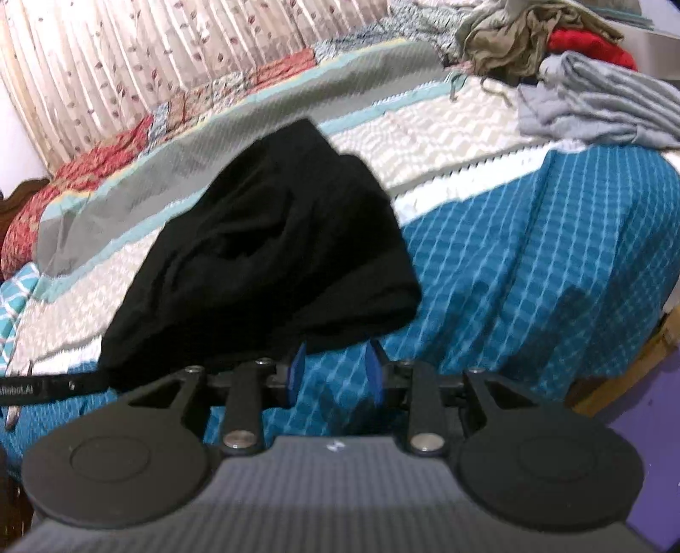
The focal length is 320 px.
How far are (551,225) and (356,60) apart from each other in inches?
23.37

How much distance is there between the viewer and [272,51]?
3.395 ft

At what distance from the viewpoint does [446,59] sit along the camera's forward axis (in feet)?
1.835

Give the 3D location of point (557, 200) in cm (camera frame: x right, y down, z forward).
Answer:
(15.4, -5.9, 18.5)

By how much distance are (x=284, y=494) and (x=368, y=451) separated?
1.9cm

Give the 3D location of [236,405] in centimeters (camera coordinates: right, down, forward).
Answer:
(-2.5, 2.9, 7.0)

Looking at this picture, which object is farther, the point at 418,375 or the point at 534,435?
the point at 418,375

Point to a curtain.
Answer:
(127, 64)

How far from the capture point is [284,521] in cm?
3.8

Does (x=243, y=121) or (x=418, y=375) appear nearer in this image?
(x=418, y=375)

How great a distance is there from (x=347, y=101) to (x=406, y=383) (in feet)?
2.130

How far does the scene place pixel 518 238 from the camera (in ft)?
0.562

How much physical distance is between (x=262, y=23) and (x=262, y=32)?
1.65 inches

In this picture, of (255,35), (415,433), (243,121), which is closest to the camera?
(415,433)

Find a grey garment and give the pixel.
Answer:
[603,106]

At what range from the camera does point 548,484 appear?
0.039 metres

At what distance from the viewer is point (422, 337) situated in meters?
0.159

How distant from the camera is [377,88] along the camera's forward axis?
587mm

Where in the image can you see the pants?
[264, 255]

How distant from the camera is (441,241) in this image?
19.7cm
